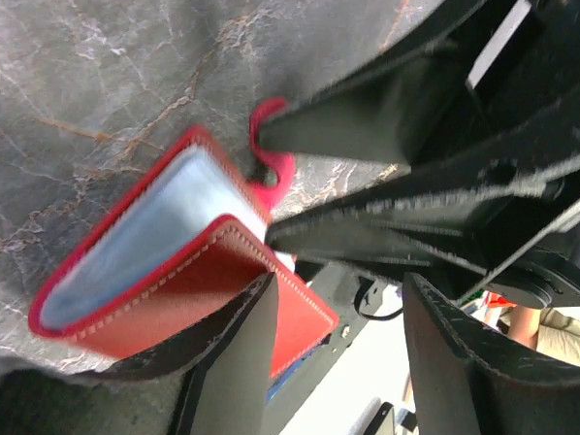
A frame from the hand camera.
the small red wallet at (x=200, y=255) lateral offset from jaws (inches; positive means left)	1.6
